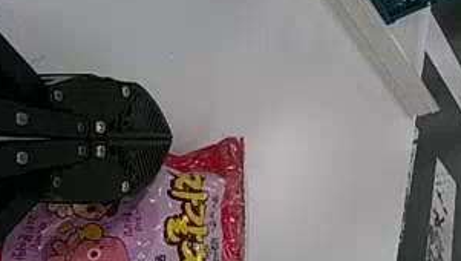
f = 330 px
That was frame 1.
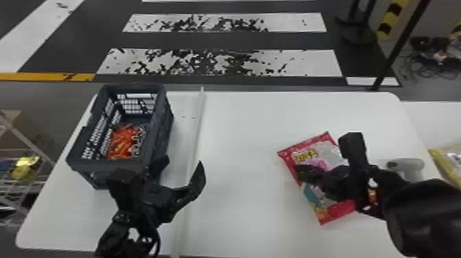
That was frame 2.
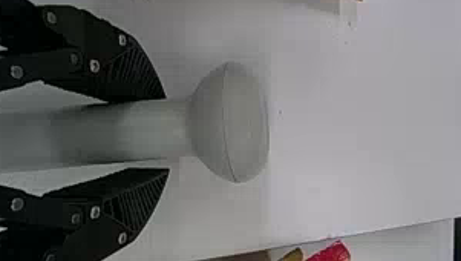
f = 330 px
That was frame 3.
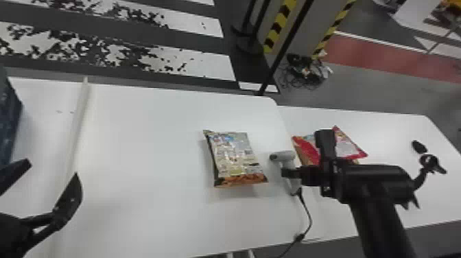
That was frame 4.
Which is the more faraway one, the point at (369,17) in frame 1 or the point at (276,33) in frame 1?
point at (369,17) in frame 1

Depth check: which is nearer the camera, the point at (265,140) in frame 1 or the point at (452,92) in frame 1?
point at (265,140) in frame 1

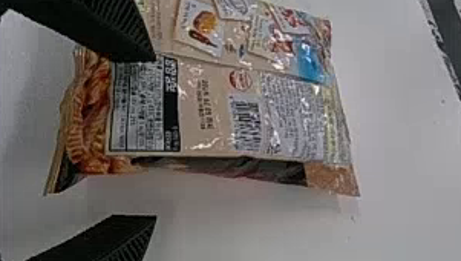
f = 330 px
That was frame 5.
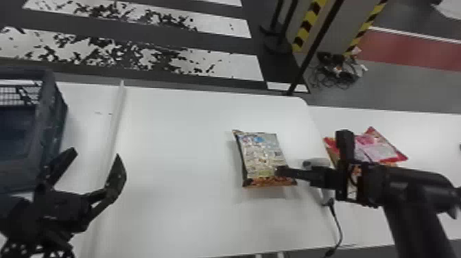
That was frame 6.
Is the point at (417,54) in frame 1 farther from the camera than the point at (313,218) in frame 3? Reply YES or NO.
YES

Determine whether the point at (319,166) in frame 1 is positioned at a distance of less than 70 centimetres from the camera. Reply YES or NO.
YES

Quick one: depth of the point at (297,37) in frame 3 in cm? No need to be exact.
25

